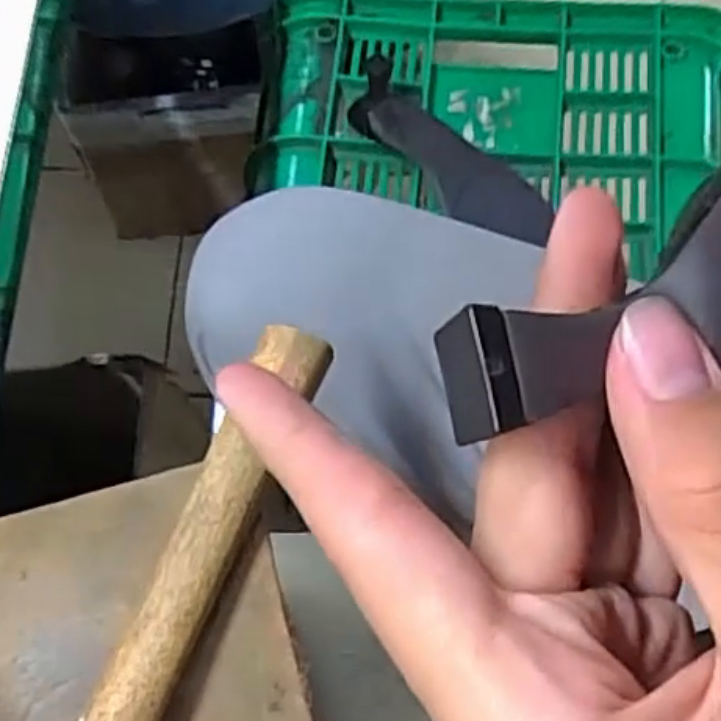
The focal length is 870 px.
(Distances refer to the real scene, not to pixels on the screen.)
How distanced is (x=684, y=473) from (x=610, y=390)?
17 millimetres

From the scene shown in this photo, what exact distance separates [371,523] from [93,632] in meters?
0.214

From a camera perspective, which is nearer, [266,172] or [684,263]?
[684,263]

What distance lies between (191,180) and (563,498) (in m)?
1.218

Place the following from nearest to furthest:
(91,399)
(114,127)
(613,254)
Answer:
(613,254) < (91,399) < (114,127)

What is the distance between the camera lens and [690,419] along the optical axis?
12.8cm

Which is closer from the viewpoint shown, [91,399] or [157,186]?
[91,399]

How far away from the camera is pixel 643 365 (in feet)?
0.433

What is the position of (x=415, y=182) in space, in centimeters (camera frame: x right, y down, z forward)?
(4.2, -13.3, 71.3)

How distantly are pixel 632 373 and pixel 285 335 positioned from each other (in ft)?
0.733

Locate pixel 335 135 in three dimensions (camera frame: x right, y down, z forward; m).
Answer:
(-0.021, -0.175, 0.738)

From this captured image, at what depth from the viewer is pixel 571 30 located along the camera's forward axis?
77.7 cm

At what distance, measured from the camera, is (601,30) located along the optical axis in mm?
777

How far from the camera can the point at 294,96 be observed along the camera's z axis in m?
0.762

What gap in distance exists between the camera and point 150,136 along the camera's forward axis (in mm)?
1212

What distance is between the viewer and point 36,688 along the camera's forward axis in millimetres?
296

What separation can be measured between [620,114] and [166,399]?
549mm

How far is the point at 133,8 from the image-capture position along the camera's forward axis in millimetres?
857

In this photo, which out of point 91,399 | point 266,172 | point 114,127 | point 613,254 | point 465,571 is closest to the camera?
point 465,571

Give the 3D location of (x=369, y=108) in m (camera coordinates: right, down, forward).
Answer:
(0.007, -0.192, 0.729)

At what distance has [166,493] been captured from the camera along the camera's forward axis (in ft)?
1.106

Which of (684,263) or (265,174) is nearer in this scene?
(684,263)

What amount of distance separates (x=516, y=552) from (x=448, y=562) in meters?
0.016
